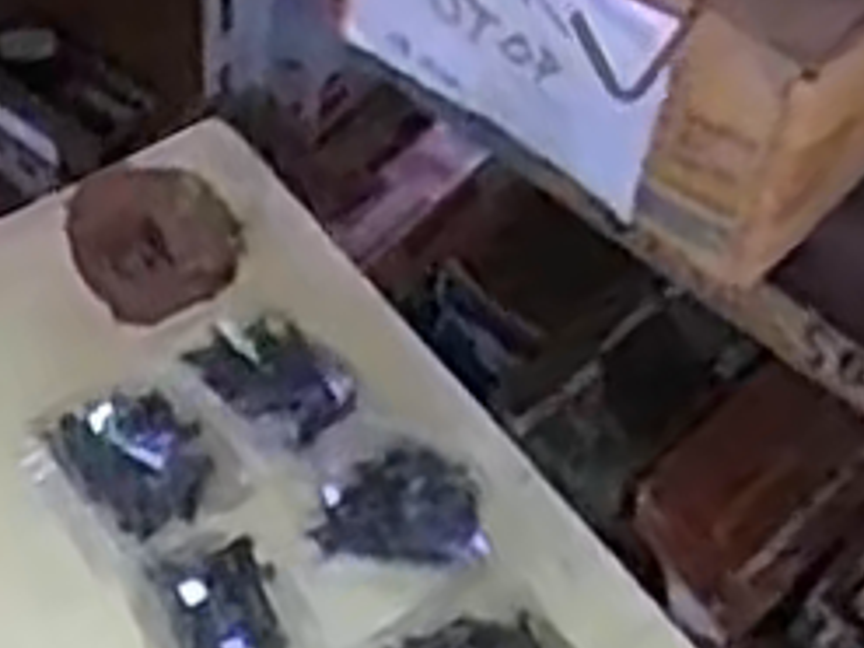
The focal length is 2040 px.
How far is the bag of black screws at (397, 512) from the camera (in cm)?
73.4
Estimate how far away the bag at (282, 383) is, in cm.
77.2
